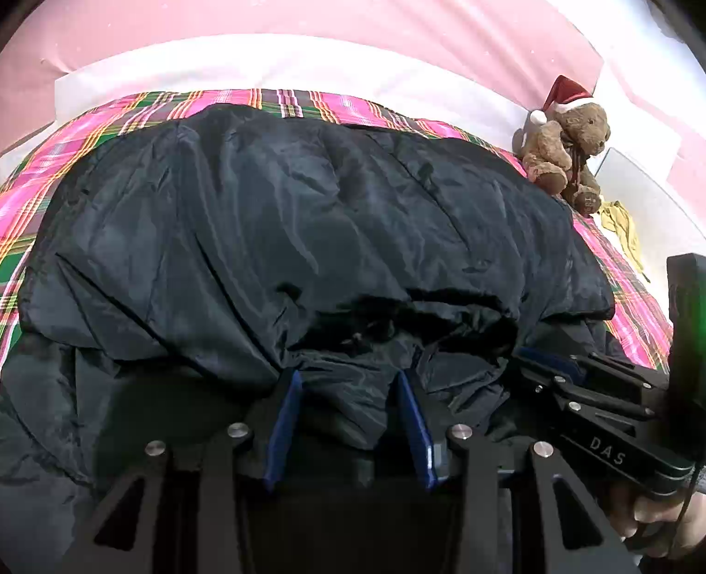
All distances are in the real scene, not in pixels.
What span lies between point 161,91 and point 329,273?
68.4 cm

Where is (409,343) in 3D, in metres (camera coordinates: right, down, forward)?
(0.026, 0.026, 0.129)

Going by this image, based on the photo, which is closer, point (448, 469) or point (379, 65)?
point (448, 469)

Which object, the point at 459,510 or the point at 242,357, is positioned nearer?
the point at 459,510

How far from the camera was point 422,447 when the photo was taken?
7.0 centimetres

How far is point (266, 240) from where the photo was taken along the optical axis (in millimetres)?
113

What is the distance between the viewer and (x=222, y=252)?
105 mm

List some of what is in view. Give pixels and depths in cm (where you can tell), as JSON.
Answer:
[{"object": "brown teddy bear", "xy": [566, 151], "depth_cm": 61.1}, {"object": "yellow cloth", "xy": [622, 225]}, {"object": "large black padded jacket", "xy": [305, 225]}]

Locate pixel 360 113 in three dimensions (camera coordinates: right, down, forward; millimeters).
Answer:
(18, -372, 530)

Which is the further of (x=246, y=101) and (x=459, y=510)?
(x=246, y=101)

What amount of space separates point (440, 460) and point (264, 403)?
0.184 ft

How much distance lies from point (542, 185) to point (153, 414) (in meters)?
0.859

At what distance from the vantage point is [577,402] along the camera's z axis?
0.098 m

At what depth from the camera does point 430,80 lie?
1.928 feet

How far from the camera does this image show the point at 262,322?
0.350ft

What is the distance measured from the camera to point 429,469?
0.060 m

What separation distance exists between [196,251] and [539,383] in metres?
0.177

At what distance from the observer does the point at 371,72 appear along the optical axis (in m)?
0.555
